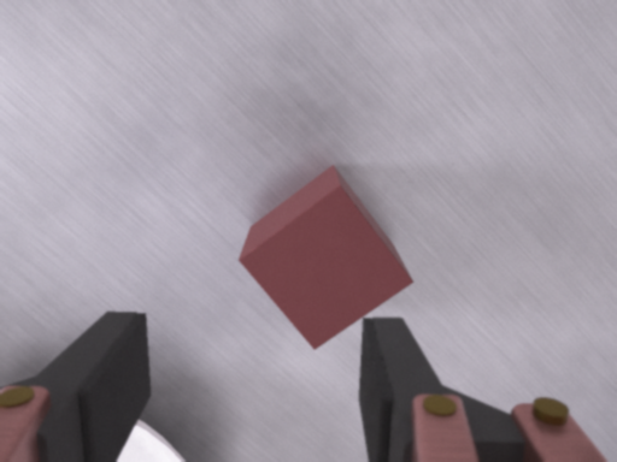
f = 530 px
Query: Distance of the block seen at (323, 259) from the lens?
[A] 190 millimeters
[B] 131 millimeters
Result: [A]
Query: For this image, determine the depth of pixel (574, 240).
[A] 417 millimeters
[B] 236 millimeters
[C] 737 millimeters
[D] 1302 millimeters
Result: [B]
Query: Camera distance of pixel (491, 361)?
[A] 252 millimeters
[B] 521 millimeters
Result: [A]
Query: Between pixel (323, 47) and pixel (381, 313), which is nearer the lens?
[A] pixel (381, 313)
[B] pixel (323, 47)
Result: [B]
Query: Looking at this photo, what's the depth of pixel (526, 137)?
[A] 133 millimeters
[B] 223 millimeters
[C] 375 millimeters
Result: [B]
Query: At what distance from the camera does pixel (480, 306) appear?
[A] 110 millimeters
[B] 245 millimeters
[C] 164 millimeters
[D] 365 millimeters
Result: [B]
